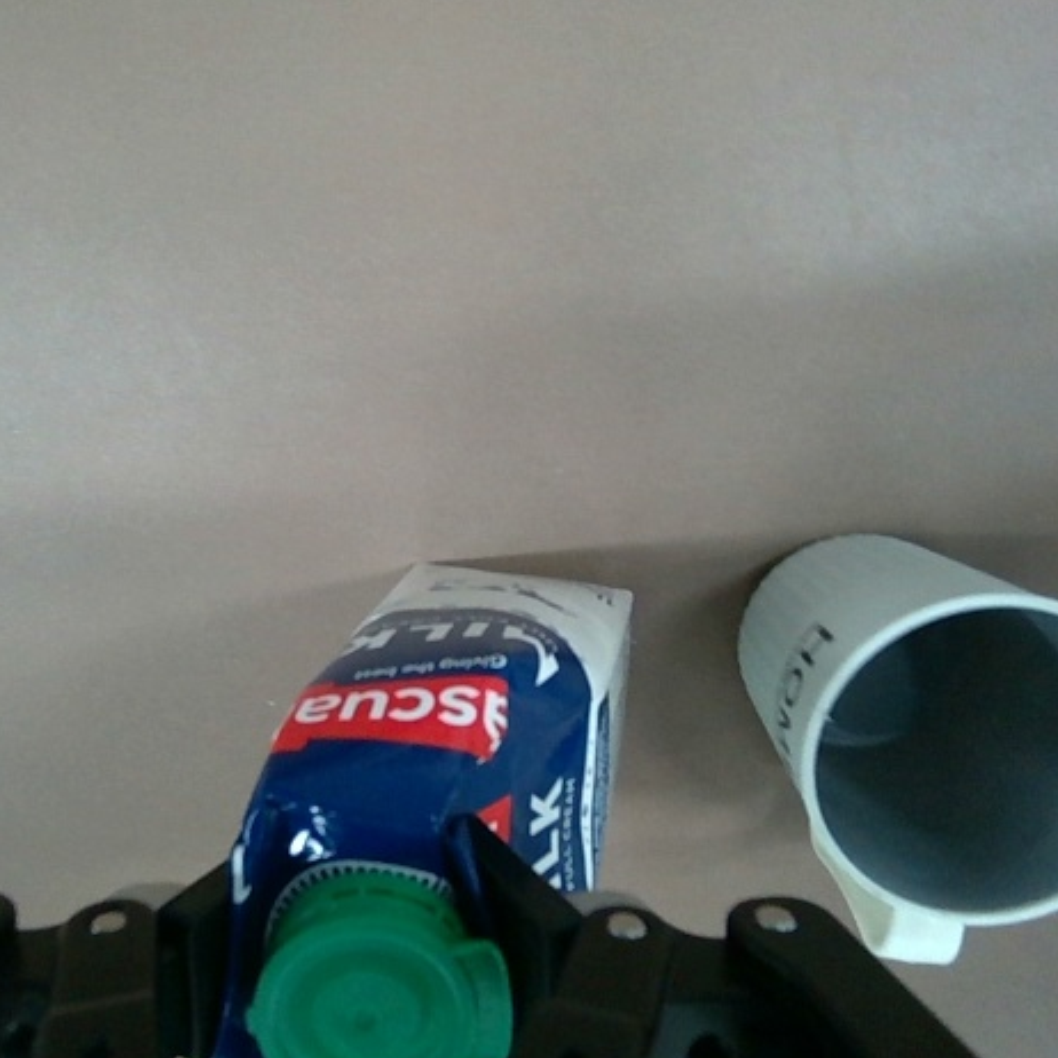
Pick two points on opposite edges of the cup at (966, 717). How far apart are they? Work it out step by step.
Actual size ≈ 10.8 cm
Opposite edges: (881, 537), (1057, 910)
Size in pixels = sqrt((1057 - 881)^2 + (910 - 537)^2) = 412 px
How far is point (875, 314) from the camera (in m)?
0.278
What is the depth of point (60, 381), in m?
0.319
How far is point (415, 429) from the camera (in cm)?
30.4
